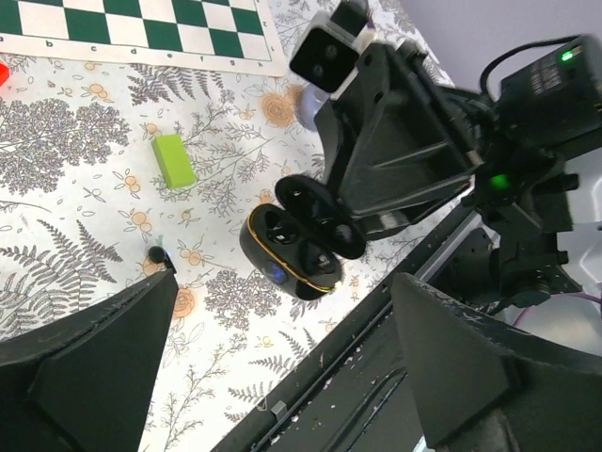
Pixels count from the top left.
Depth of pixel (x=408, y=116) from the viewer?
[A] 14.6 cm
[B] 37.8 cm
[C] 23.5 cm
C
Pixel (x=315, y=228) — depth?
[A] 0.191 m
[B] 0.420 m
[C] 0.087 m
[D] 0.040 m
A
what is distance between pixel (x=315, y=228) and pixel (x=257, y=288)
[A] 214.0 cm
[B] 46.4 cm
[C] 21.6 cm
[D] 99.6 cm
C
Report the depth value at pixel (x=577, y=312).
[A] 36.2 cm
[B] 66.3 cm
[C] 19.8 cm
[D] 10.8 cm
B
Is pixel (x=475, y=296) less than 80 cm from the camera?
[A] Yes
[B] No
A
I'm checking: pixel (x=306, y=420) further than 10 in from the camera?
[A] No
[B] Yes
B
